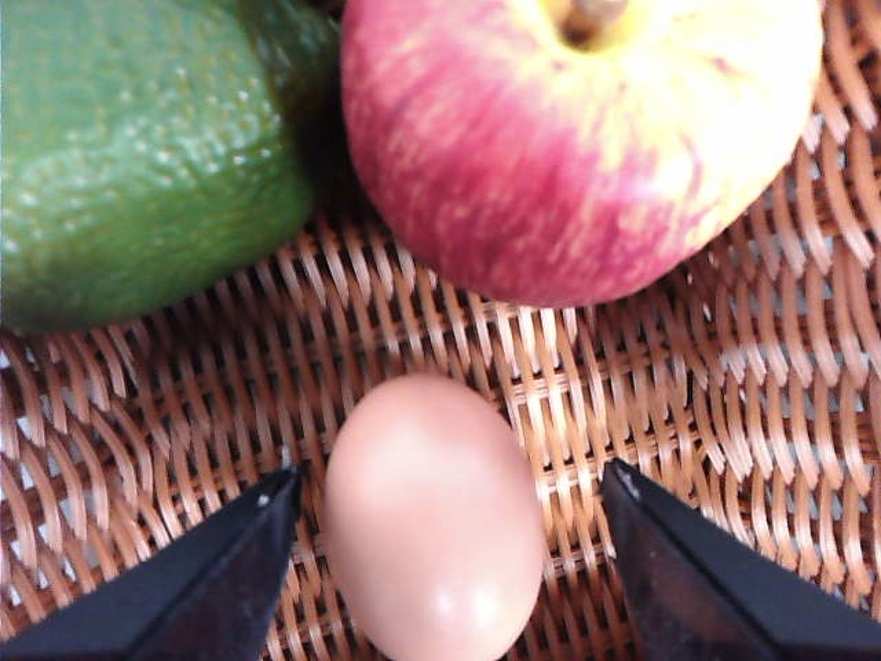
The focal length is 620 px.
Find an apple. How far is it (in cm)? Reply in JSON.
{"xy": [578, 138], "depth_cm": 7.6}
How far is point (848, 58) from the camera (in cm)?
10.1
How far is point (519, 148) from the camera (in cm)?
7.7
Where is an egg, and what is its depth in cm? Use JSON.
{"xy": [434, 515], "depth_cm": 11.1}
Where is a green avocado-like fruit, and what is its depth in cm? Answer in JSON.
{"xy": [139, 152], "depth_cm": 9.4}
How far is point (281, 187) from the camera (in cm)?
10.9
